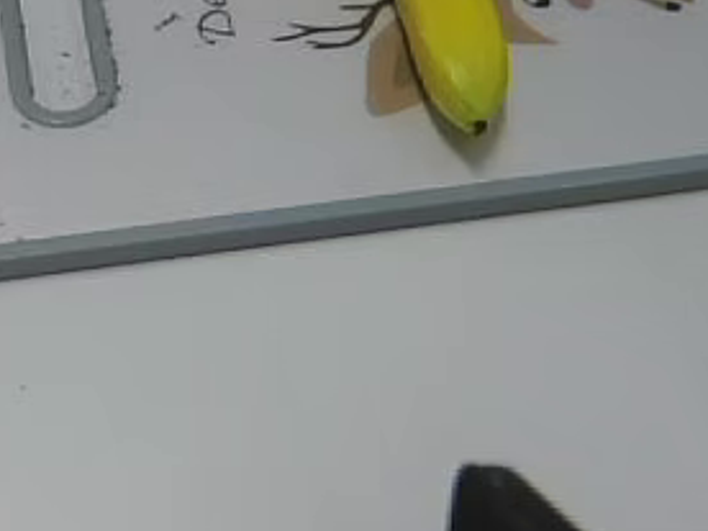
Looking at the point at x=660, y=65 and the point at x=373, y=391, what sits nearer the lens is the point at x=373, y=391.
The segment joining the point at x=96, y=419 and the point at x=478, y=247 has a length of 5.8 in.
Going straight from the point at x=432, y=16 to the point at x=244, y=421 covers 6.7 in.
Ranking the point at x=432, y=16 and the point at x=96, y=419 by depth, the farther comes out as the point at x=432, y=16.
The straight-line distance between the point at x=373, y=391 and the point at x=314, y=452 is 1.2 in.
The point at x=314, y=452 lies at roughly 15.7 in from the camera.
